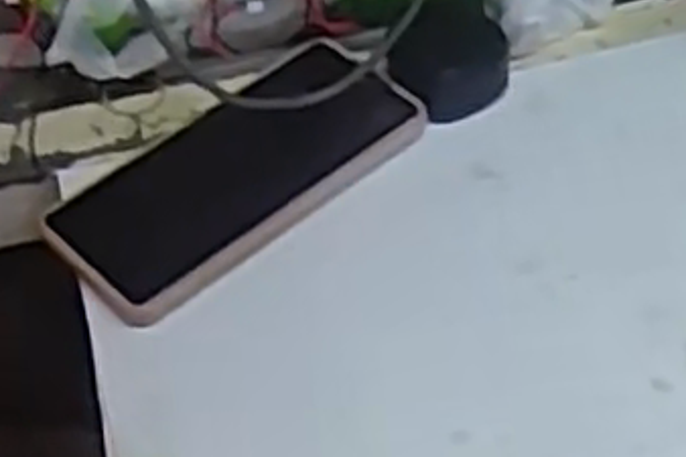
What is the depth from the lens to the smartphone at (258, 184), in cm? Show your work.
Opposite edges: (82, 279), (387, 78)
True size parallel to the image plane ≈ 16.3 cm
Size in pixels = √((387 − 82)² + (279 − 78)²) = 365 px
Focal length ≈ 1360 px
Depth = focal length × true size / size in pixels = 1360 × 16.3 / 365 = 60.7 cm
